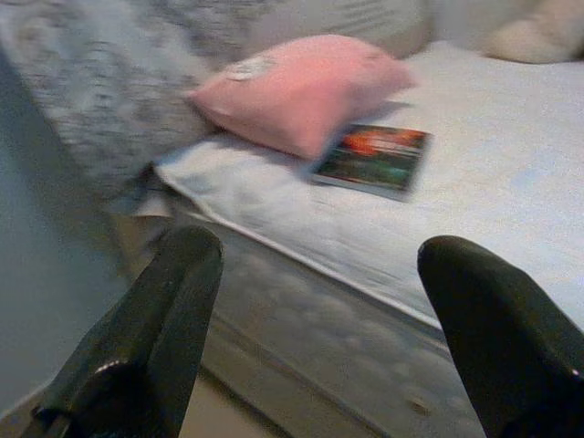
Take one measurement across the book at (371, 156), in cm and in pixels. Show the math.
Physical size: about 14.3 cm
Edges: (330, 147), (418, 167)
Size in the image = sqrt((418 - 330)^2 + (167 - 147)^2) = 90 px
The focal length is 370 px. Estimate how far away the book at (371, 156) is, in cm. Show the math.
Distance from the camera = focal length * physical size / size in the image = 370 * 14.3 / 90 = 58.8 cm
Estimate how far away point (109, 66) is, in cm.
55.7
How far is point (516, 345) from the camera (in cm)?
6.6
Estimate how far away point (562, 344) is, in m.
0.061
